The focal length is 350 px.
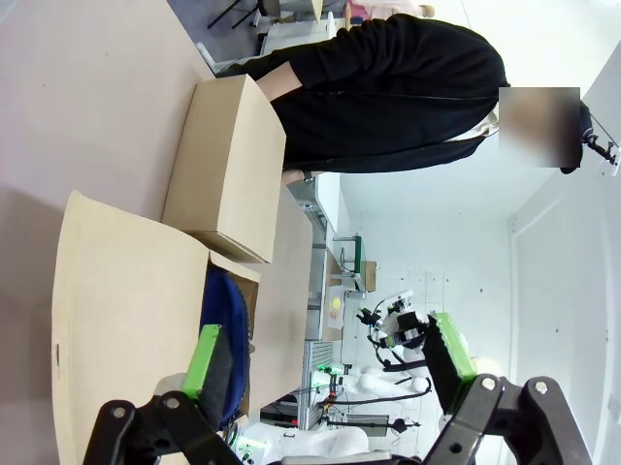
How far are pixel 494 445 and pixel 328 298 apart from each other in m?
2.437

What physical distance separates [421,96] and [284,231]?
497mm

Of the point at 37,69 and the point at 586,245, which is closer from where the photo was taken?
the point at 37,69

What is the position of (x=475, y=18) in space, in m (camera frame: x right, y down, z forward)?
(1.142, -1.511, 1.907)

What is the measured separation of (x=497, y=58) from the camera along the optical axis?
0.696 meters

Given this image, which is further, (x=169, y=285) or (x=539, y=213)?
(x=539, y=213)

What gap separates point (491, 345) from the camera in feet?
10.042

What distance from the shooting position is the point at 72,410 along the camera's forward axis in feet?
0.597

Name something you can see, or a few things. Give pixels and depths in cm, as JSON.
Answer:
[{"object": "navy pouch", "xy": [225, 308], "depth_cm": 43.4}]

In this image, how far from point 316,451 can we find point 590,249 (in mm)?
2296

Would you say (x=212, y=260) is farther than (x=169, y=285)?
Yes

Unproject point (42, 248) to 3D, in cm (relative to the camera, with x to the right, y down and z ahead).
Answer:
(-23.9, 1.0, 24.9)

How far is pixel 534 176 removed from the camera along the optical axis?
281.5 centimetres

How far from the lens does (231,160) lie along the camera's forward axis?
43.0cm

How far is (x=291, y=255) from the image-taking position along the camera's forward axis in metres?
1.026

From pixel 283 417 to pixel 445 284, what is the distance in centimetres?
208.3

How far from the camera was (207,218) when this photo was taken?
0.408m

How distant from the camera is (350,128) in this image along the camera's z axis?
836mm
